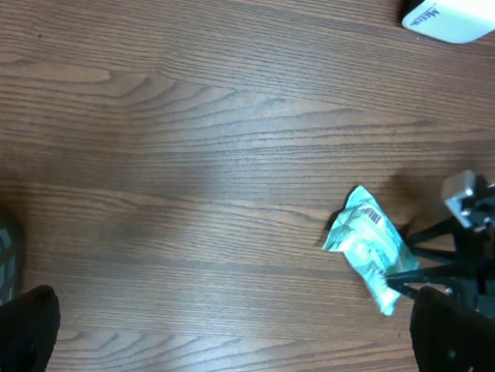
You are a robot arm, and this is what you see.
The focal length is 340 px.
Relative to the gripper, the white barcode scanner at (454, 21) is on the right.
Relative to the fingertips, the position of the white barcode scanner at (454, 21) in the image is higher.
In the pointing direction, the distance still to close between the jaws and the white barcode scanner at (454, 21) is 31.2 centimetres.
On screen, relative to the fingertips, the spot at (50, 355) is lower.
